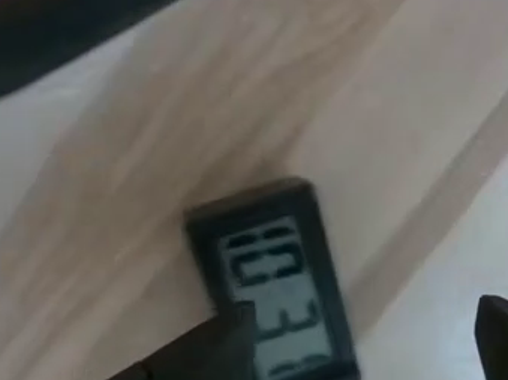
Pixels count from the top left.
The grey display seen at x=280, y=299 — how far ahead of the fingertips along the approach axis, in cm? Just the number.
2.1
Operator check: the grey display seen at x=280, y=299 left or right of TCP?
left
